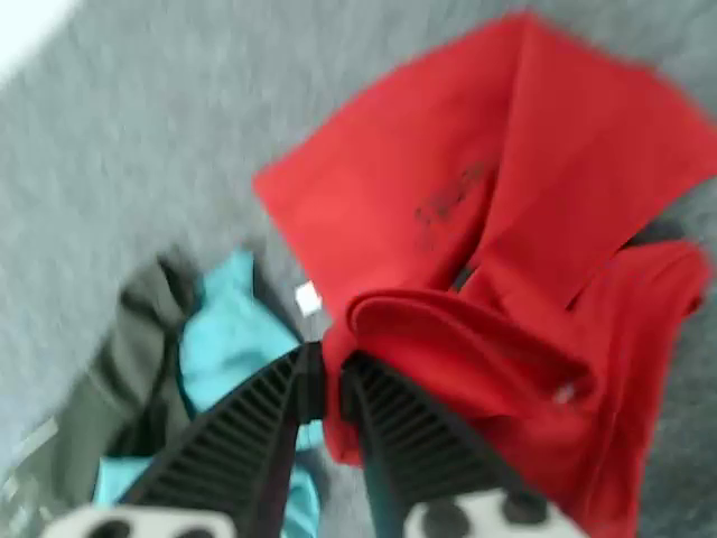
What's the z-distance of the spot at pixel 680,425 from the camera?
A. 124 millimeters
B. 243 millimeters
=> B.
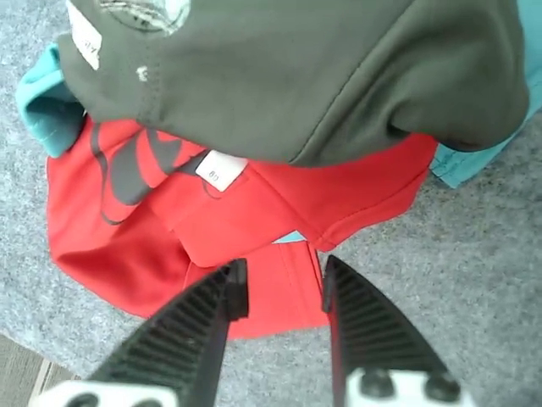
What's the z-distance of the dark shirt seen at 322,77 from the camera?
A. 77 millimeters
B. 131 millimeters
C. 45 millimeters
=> B.
